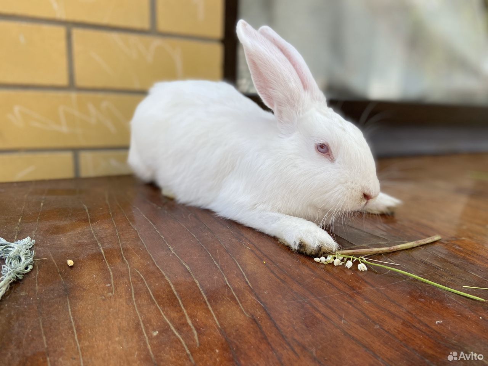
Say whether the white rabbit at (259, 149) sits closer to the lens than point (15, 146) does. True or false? True.
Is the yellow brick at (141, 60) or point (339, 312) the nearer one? Point (339, 312).
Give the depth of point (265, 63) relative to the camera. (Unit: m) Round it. Approx. 0.46 metres.
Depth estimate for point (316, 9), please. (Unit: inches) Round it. Approx. 32 inches.
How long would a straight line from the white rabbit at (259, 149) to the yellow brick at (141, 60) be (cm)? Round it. Approx. 33 centimetres.
